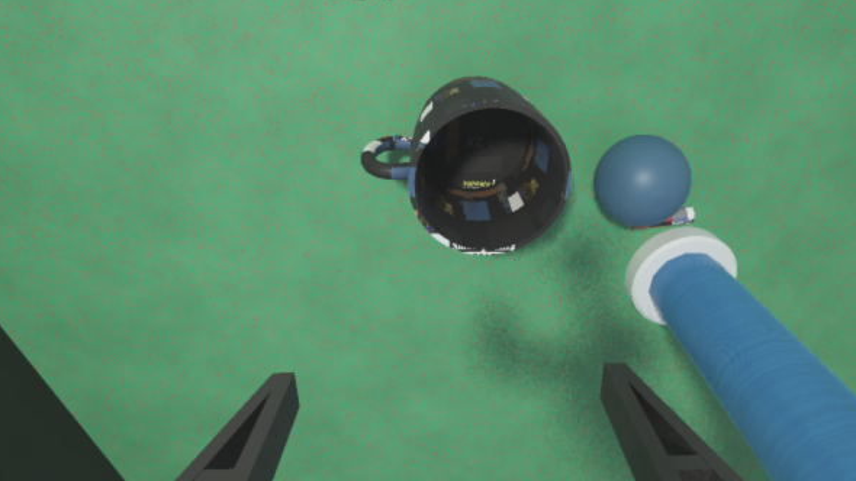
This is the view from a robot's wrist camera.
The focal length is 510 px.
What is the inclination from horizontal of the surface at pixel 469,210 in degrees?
88 deg.
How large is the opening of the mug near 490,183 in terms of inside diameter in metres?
0.088 m.
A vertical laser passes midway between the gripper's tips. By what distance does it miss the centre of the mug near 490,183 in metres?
0.042 m.
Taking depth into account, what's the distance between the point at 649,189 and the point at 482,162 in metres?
0.121 m.
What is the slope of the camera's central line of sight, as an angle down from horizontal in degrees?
62 deg.
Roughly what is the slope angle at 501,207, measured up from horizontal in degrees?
88 deg.
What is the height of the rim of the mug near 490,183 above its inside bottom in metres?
0.093 m.
